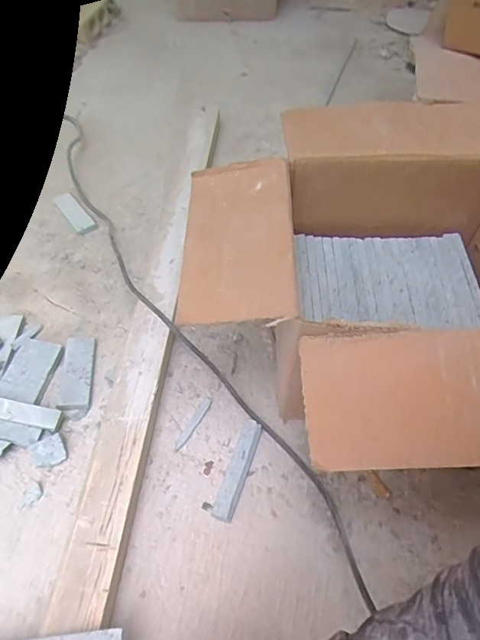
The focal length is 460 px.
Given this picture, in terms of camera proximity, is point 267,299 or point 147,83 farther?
point 147,83

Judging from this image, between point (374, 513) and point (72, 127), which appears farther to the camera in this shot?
point (72, 127)

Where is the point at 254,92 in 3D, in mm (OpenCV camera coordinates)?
(32, -520, 1058)

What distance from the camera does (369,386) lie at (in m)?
0.39

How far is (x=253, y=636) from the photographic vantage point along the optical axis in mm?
426

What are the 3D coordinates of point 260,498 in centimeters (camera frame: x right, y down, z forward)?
(2.2, 19.4, 50.5)

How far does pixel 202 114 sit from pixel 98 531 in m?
0.76

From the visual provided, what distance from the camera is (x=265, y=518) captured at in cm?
49.1

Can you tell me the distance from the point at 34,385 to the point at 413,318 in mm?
456

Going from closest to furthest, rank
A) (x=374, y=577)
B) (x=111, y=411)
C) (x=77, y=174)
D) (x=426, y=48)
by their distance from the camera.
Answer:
(x=374, y=577) < (x=111, y=411) < (x=426, y=48) < (x=77, y=174)

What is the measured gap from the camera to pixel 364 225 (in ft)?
1.97

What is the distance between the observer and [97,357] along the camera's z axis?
0.61 m

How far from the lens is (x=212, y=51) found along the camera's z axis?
1.10m

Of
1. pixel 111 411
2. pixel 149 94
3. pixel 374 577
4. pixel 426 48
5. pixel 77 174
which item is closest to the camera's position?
pixel 374 577

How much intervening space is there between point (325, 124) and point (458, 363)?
0.33 m

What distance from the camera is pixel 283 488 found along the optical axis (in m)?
0.51

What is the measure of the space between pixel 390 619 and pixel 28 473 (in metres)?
0.42

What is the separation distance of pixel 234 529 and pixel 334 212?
0.39 m

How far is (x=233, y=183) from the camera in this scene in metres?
0.50

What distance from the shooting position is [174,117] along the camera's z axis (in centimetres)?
95.6

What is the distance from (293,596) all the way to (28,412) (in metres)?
0.35

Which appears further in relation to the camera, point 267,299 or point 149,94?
point 149,94

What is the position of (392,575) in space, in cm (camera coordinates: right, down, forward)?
(15.2, 25.4, 46.2)
